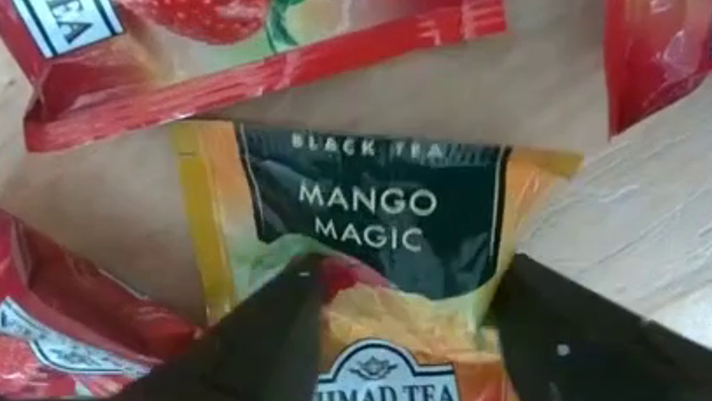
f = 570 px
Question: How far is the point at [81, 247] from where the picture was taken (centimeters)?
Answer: I'd say 9.9 cm.

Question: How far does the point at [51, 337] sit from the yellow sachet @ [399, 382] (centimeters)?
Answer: They're about 6.0 cm apart.

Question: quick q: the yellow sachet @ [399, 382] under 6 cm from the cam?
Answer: no

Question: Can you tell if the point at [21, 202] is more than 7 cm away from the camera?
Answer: yes

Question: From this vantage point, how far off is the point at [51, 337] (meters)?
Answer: Looks like 0.094 m.

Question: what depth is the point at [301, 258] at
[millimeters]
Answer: It's 93 mm away.

